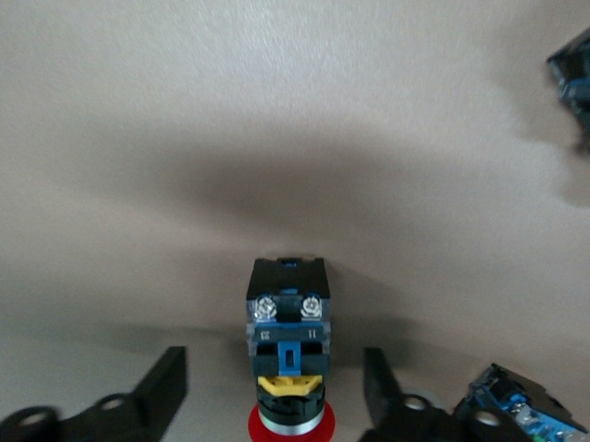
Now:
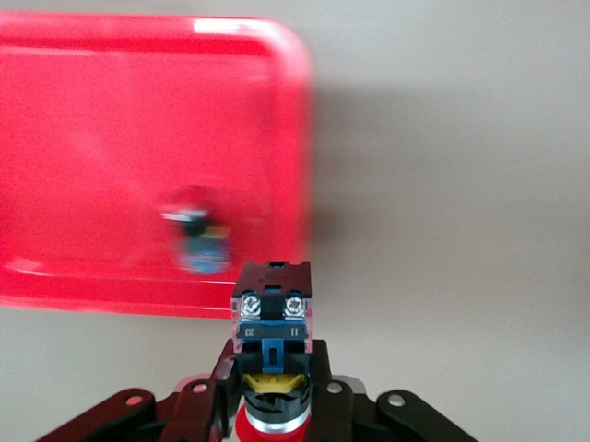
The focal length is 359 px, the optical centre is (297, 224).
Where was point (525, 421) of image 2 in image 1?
out of view
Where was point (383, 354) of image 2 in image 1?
out of view
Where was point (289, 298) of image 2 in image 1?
moved
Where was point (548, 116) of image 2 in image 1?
[256, 79]
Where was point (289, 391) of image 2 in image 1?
moved
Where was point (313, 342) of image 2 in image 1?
on the gripper
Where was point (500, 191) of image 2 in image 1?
[165, 223]
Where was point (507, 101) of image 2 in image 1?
[167, 12]
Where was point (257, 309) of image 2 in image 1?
moved
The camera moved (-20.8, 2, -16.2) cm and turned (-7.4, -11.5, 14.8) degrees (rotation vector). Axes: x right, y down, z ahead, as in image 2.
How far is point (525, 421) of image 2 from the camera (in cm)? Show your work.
Same point in image 1: out of view, so can't triangulate
Estimated depth ≈ 47.0 cm
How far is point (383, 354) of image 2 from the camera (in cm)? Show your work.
Same point in image 1: out of view, so can't triangulate
Estimated depth ≈ 42.4 cm
